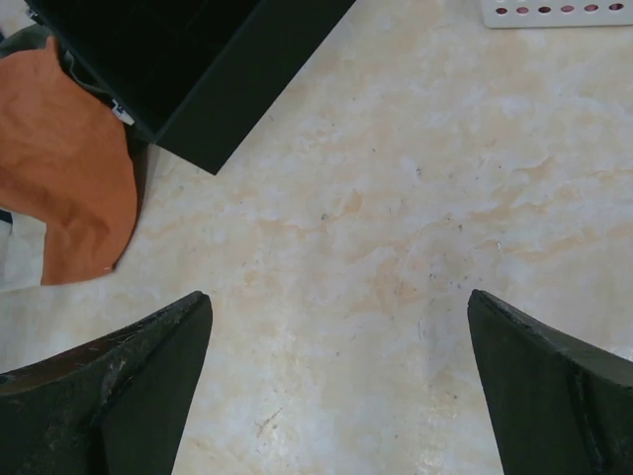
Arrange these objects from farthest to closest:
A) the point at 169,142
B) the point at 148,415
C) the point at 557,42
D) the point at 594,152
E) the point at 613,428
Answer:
the point at 169,142 → the point at 557,42 → the point at 594,152 → the point at 148,415 → the point at 613,428

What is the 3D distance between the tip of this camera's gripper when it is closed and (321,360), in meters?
0.198

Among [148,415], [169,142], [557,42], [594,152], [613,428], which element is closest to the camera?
[613,428]

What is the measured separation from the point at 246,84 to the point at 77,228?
24.4cm

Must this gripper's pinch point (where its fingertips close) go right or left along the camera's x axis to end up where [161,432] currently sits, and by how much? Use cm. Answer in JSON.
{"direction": "left", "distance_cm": 4.8}

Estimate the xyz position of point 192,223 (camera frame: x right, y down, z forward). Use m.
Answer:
(-0.119, -0.014, 0.424)

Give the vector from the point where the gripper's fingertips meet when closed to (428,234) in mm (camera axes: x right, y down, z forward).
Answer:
(76, -24, 168)

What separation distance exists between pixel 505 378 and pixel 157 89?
1.320 feet

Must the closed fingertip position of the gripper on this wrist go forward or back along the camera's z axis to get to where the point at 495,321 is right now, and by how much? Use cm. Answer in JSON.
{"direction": "back", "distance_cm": 2.8}

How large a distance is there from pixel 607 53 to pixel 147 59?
39.8cm

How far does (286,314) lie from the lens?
14.02 inches

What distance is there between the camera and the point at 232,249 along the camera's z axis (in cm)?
39.5

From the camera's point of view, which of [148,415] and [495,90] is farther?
[495,90]

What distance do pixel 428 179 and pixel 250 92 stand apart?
178mm

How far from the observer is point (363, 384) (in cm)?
31.4

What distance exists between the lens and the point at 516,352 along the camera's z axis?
0.104m

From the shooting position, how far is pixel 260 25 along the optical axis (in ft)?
1.141

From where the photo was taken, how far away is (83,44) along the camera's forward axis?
1.516 ft

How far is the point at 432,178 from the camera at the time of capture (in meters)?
0.325

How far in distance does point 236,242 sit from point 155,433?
0.292 metres

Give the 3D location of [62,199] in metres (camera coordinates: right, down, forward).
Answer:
(-0.270, -0.041, 0.477)

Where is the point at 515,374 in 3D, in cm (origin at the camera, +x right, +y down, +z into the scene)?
(5.1, 3.5, 10.5)

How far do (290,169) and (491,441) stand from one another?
26.5cm

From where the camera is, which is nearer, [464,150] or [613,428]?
[613,428]

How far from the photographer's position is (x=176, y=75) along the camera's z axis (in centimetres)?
40.7

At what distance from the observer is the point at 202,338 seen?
5.62 inches

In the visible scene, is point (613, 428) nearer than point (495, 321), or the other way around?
point (613, 428)
